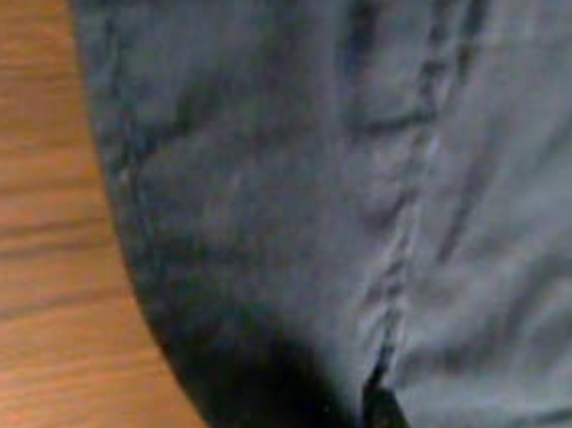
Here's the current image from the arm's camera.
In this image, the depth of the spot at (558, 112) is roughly 12.6cm.
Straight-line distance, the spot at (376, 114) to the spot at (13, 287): 6.7cm.
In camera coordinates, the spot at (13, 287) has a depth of 11.0cm.
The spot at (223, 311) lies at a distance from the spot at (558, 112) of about 7.6cm.
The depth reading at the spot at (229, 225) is 11.3cm.
